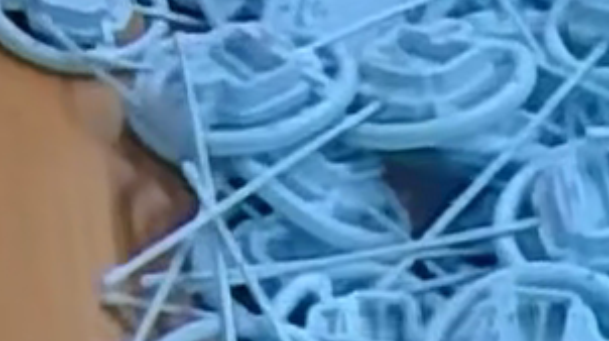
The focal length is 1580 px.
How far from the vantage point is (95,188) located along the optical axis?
0.77 metres

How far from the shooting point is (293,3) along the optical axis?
0.83 meters

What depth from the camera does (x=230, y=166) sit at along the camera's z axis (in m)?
0.74

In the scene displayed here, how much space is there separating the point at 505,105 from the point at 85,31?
226 mm

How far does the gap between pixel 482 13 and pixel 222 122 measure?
0.17 m

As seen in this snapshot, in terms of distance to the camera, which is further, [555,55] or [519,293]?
[555,55]

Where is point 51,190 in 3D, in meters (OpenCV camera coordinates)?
(-0.123, 0.010, 0.762)

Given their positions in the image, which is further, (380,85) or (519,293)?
(380,85)

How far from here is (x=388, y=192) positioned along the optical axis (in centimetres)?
77.0

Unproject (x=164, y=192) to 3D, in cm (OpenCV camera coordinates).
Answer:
(-7.2, 1.1, 80.8)

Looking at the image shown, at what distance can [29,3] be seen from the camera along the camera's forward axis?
0.83 metres

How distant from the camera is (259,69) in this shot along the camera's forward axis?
0.76 m

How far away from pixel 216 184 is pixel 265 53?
0.228 feet

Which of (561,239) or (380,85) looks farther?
(380,85)

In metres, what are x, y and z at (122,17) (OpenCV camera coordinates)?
(-0.098, -0.082, 0.846)

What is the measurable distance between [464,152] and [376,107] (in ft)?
0.15

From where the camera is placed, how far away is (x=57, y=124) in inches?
31.55

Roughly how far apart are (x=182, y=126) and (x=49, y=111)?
95 millimetres

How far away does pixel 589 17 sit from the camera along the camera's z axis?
0.78 m

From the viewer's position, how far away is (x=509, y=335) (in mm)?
657

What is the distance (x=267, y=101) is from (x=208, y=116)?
29mm
